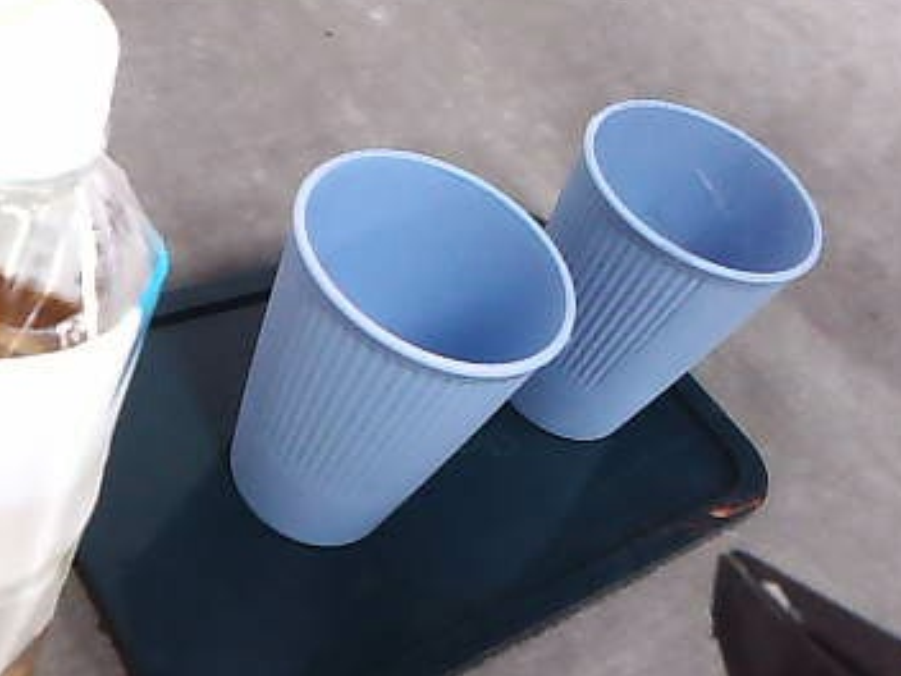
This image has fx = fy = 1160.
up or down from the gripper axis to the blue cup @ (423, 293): Down
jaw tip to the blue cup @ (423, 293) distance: 25.0cm
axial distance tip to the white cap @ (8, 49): 5.5cm
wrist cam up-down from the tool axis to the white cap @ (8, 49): Up 4.9cm
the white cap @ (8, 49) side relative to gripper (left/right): Left
